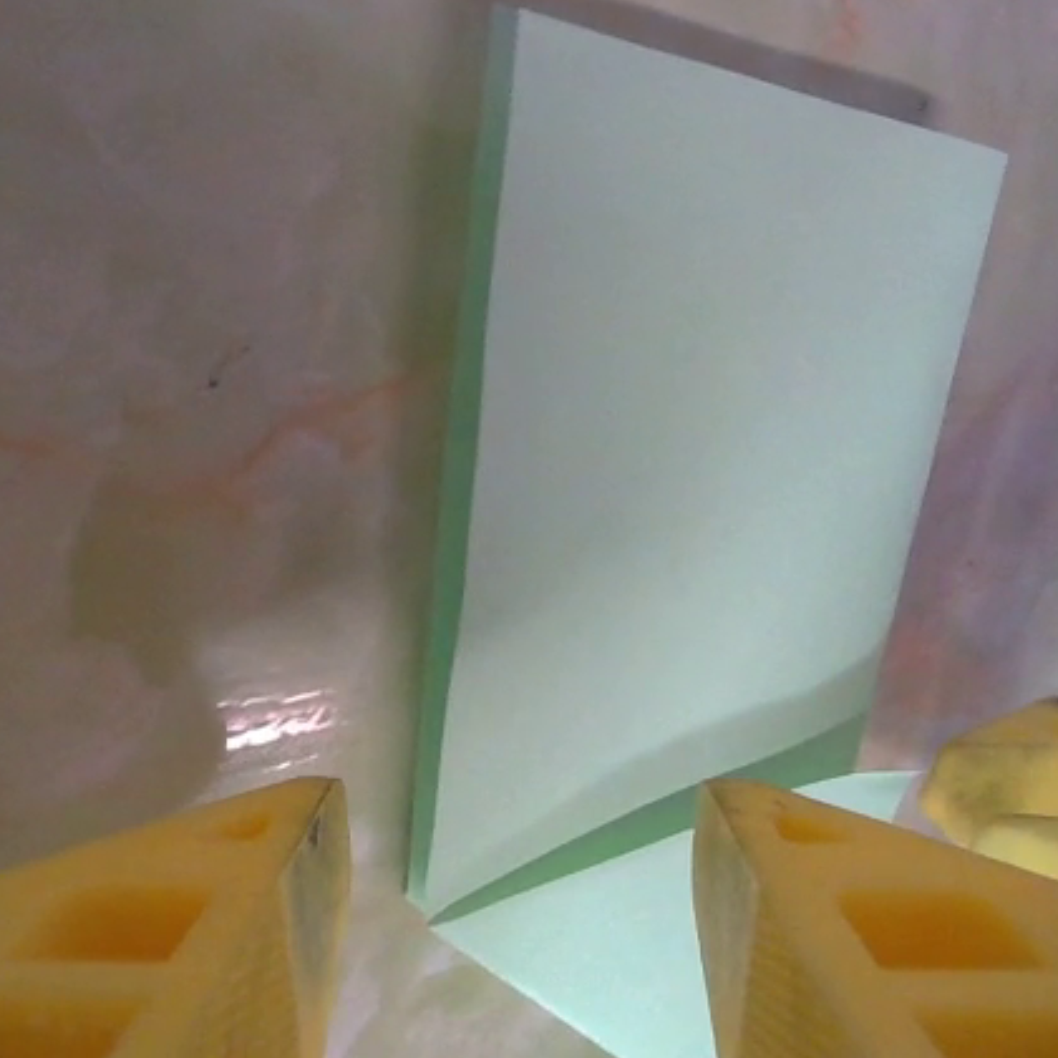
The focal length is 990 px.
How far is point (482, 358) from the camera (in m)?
0.110
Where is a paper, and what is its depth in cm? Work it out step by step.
Location: (724, 265)
Opposite edges: (525, 987), (753, 78)
Apparent size = sqrt((753 - 525)**2 + (987 - 78)**2) = 937 px
Actual size ~ 12.7 cm
Depth = focal length * actual size / apparent size = 990 * 12.7 / 937 = 13.4 cm
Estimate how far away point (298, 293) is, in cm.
9.4
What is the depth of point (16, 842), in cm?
8.7
